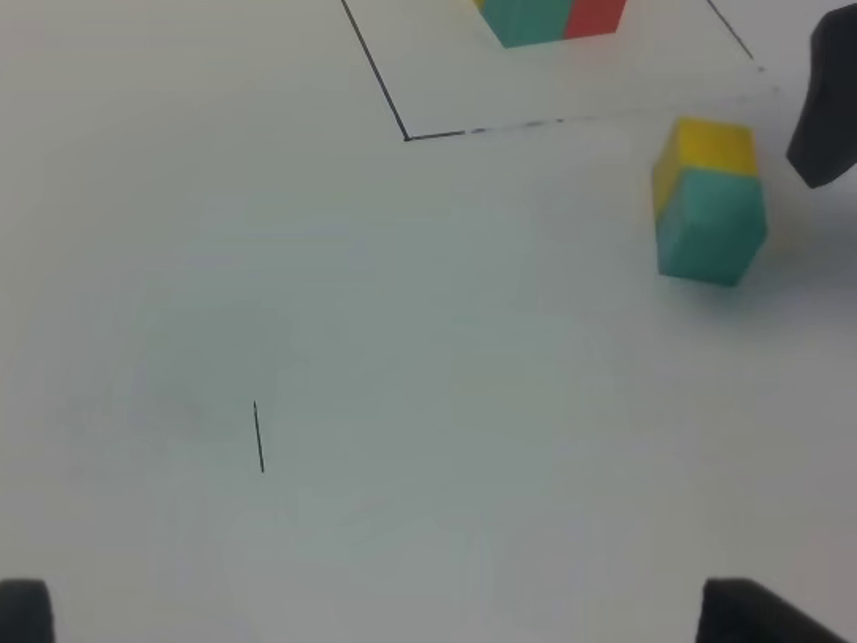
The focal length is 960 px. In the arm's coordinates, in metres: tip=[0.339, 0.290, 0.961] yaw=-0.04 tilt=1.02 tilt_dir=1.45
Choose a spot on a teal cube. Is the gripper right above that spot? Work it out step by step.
Teal cube: at (710, 227)
Spot straight below the gripper: below the image
Offset right in the image: about 0.193 m
Offset up in the image: about 0.276 m
Image right, in the arm's axes = (cos(yaw), sin(yaw)) = (cos(-0.04), sin(-0.04)) = (0.999, -0.040)
Image up, in the arm's axes = (-sin(yaw), cos(yaw)) = (0.040, 0.999)
Move = offset right * image right + offset up * image up = 0.193 * (0.999, -0.040) + 0.276 * (0.040, 0.999) = (0.204, 0.268) m
New position = tip + move = (0.339, 0.290) + (0.204, 0.268) = (0.543, 0.558) m
Distance to move = sqrt(0.204^2 + 0.268^2) = 0.337 m
Lined up (within 0.02 m)? 0.337 >= 0.02, so no
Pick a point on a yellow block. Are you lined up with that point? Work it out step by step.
Yellow block: at (710, 146)
Spot straight below the gripper: below the image
Offset right in the image: about 0.203 m
Offset up in the image: about 0.328 m
Image right, in the arm's axes = (cos(yaw), sin(yaw)) = (cos(-0.04), sin(-0.04)) = (0.999, -0.040)
Image up, in the arm's axes = (-sin(yaw), cos(yaw)) = (0.040, 0.999)
Move = offset right * image right + offset up * image up = 0.203 * (0.999, -0.040) + 0.328 * (0.040, 0.999) = (0.216, 0.320) m
New position = tip + move = (0.339, 0.290) + (0.216, 0.320) = (0.555, 0.610) m
Distance to move = sqrt(0.216^2 + 0.320^2) = 0.386 m
Lined up (within 0.02 m)? 0.386 >= 0.02, so no
